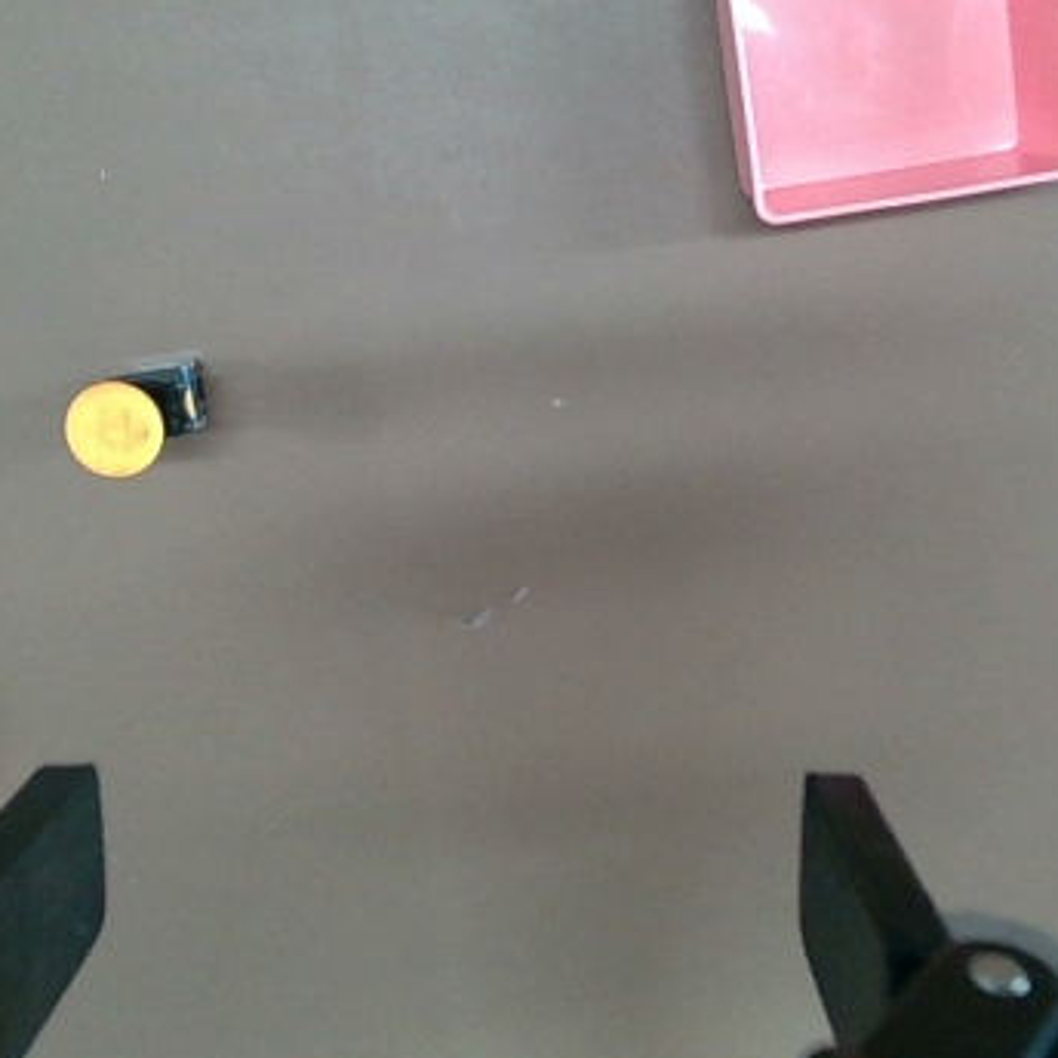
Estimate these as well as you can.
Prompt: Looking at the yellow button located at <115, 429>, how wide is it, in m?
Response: It measures about 0.039 m.

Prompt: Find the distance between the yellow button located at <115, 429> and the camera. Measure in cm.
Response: It's 47.9 cm away.

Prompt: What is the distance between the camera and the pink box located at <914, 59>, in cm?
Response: The depth is 53.5 cm.

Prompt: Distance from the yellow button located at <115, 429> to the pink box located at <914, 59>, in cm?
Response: I get 38.1 cm.

